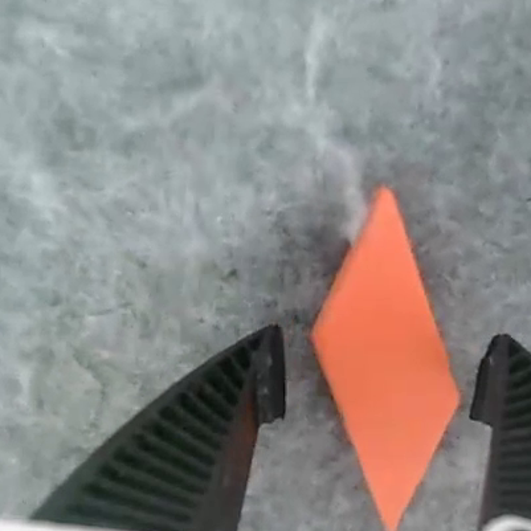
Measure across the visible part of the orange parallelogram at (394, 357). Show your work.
Physical span ≈ 2.5 cm
Opposite edges: (328, 379), (442, 342)
Apparent span = √((442 − 328)² + (379 − 342)²) = 120 px
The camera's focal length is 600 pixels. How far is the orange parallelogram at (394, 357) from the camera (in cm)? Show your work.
Depth = focal length × physical span ÷ apparent span = 600 × 2.5 ÷ 120 = 12.5 cm
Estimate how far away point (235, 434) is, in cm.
9.8
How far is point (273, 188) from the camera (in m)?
0.124
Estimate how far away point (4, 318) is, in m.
0.120
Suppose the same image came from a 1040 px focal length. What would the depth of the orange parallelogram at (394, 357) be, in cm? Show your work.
Depth = focal length × physical span ÷ apparent span = 1040 × 2.5 ÷ 120 = 21.7 cm
